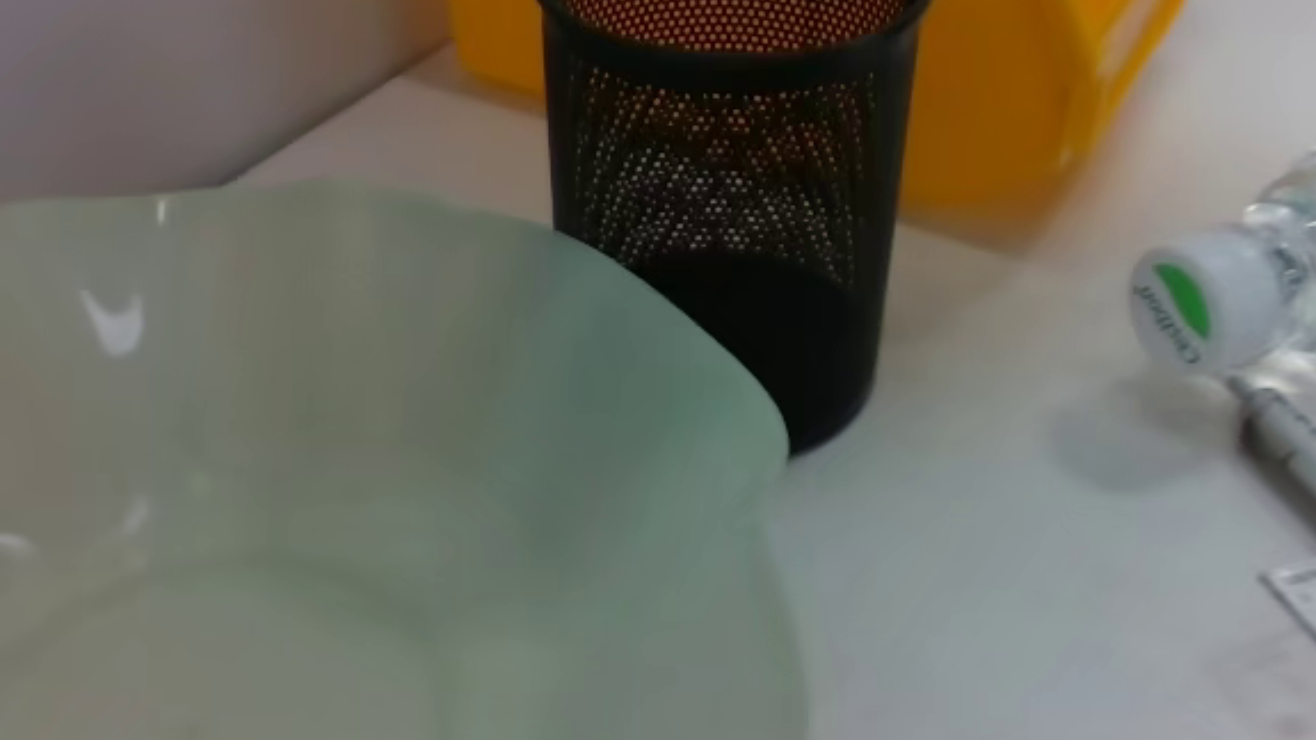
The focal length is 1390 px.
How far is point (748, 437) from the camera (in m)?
0.257
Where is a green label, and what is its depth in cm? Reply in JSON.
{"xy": [1180, 284], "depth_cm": 31.8}
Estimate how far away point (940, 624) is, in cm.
28.7
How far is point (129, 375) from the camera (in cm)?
30.2
